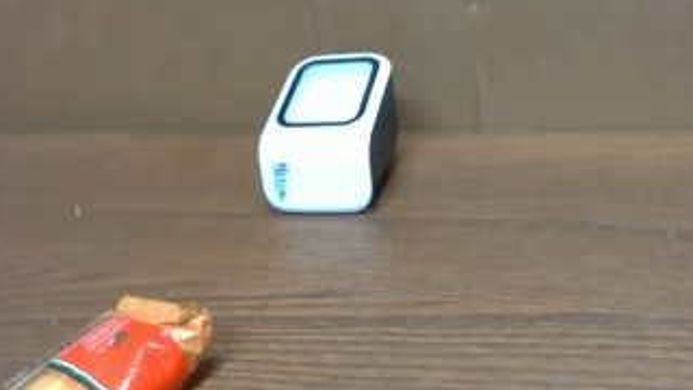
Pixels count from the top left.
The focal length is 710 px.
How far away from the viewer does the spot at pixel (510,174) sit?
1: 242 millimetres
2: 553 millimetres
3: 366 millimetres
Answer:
2
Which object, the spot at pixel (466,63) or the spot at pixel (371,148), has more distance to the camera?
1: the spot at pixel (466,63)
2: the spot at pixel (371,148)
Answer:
1
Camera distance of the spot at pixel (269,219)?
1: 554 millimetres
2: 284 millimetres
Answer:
1
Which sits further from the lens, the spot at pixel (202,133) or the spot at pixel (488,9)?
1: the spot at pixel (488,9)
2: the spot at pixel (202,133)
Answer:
2
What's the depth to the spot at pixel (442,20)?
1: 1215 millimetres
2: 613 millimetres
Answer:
2
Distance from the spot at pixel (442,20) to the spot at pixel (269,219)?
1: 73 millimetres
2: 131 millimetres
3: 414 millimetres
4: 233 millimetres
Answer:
4
